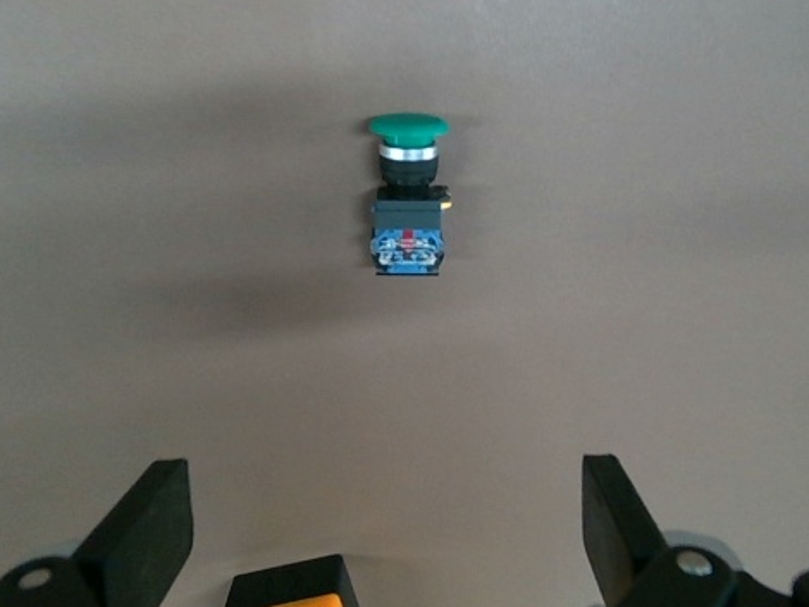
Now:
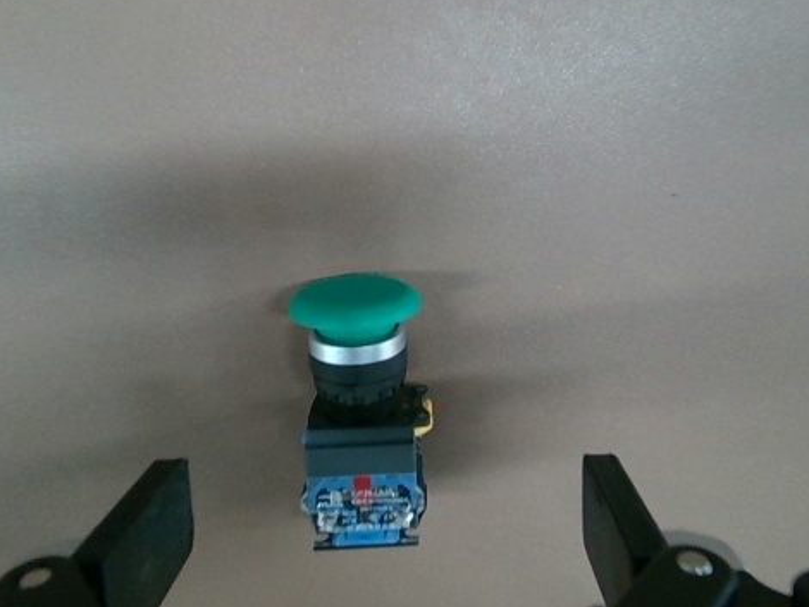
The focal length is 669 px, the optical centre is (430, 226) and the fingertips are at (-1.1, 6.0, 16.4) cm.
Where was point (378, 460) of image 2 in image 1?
[418, 221]
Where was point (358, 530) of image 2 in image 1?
[403, 264]
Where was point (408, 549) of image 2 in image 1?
[433, 279]
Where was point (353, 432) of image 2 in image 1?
[404, 203]
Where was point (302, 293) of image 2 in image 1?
[375, 119]
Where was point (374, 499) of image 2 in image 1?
[414, 245]
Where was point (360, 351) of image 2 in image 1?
[410, 152]
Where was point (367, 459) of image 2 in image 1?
[411, 220]
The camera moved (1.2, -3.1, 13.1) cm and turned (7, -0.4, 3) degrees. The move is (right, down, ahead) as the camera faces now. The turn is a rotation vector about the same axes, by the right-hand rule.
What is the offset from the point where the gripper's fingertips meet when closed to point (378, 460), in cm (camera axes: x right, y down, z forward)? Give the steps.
Same point in image 1: (418, 221)
Lens distortion: small
With the camera's turn undone = (418, 221) rotated by (-7, 0.4, -3) degrees = (425, 304)
Shift in y = 304 - 460 = -156 px
Pixels from centre = 304 - 226 = 78 px
Depth = (focal length * move down - pixels from centre * move ahead) / shift = (669 * (-3.1) - 78 * 13.1) / (-156) = (-2073.9 - 1021.8) / (-156) = -3095.7 / (-156) = 19.8 cm
Right of the camera = (x - centre x) * depth / focal length = (378 - 430) * 19.8 / 669 = -1.5 cm
Down from the camera = (y - centre y) * depth / focal length = (460 - 226) * 19.8 / 669 = 6.9 cm
From the fingertips = (right, down, depth) - fingertips = (-1.5, 6.9, 19.8) - (-1.1, 6.0, 16.4) = (-0.4, 0.9, 3.4) cm
Between the fingers? no
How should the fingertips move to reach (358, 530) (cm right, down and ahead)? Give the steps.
Same point in image 1: (403, 264)
Lens distortion: small
With the camera's turn undone = (403, 264) rotated by (-7, 0.4, -3) degrees = (412, 348)
Shift in y = 348 - 530 = -182 px
Pixels from centre = 348 - 226 = 122 px
Depth = (focal length * move down - pixels from centre * move ahead) / shift = (669 * (-3.1) - 122 * 13.1) / (-182) = (-2073.9 - 1598.2) / (-182) = -3672.1 / (-182) = 20.2 cm
Right of the camera = (x - centre x) * depth / focal length = (358 - 430) * 20.2 / 669 = -2.2 cm
Down from the camera = (y - centre y) * depth / focal length = (530 - 226) * 20.2 / 669 = 9.2 cm
From the fingertips = (right, down, depth) - fingertips = (-2.2, 9.2, 20.2) - (-1.1, 6.0, 16.4) = (-1.1, 3.2, 3.8) cm
Between the fingers? no
